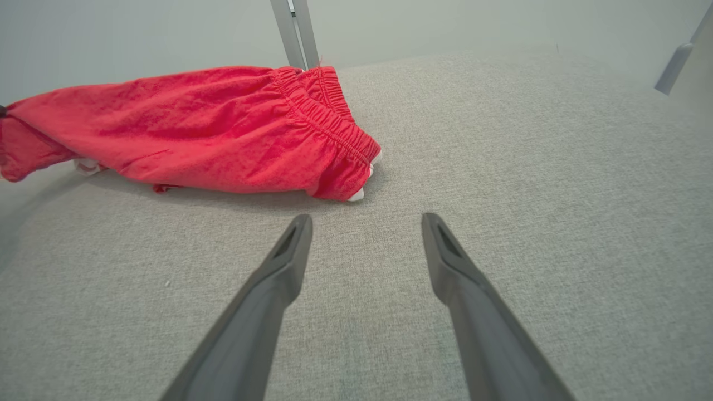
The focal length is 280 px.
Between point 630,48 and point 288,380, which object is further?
point 630,48

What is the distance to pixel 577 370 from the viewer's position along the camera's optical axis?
5.14 inches

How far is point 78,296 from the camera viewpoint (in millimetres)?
181

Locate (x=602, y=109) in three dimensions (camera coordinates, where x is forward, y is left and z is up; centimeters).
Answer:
(25.7, -23.9, 8.8)

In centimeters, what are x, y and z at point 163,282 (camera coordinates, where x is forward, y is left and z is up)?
(18.0, 12.8, -5.5)

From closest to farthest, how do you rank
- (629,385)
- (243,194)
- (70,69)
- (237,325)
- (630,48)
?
(237,325)
(629,385)
(243,194)
(70,69)
(630,48)

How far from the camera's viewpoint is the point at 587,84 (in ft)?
0.958

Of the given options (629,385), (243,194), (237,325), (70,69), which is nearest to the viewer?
(237,325)

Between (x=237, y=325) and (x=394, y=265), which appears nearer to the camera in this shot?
(x=237, y=325)

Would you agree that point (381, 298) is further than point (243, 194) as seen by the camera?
No

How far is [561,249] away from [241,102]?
0.248 m

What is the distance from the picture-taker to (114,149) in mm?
222

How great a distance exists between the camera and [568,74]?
0.314 metres

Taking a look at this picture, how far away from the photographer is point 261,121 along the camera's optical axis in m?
0.211

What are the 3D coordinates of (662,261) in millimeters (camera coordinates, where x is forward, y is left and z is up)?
(156, -184, -37)

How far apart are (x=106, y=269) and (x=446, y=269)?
23.7cm

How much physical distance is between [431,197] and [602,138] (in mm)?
165

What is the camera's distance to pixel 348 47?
667 millimetres

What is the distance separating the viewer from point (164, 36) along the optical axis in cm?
61.1

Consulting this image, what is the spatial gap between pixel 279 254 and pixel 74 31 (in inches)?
34.79

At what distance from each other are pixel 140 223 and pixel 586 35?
991 mm

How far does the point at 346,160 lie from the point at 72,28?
82.7cm

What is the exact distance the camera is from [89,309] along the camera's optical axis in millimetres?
174
